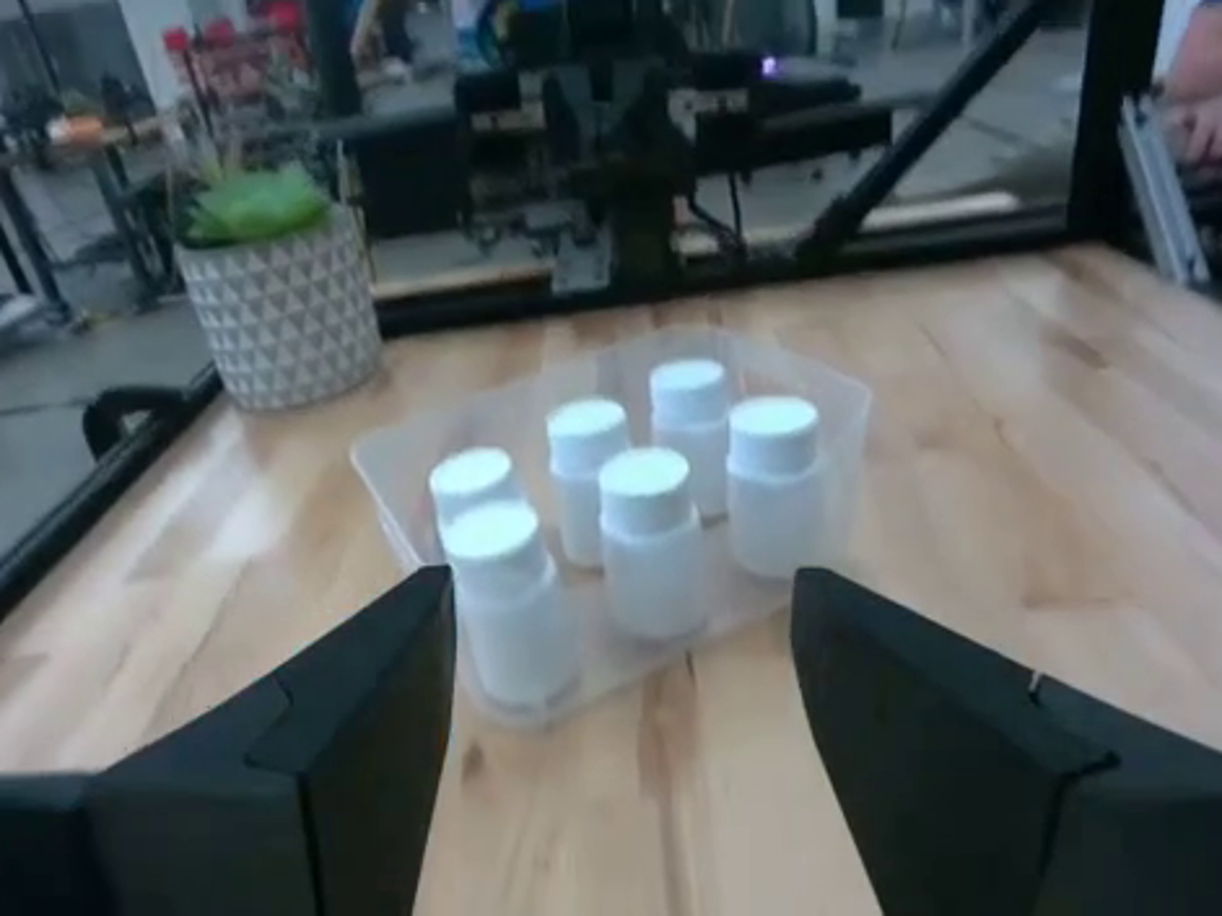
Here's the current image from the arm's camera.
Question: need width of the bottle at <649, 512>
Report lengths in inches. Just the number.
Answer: 1.6

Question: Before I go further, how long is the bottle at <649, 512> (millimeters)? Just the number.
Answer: 80

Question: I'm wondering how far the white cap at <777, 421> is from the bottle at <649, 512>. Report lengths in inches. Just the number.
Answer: 2.8

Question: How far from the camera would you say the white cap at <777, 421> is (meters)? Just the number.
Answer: 0.356

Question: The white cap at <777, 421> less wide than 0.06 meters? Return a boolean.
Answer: True

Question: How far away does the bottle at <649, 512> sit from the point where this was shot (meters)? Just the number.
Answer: 0.333

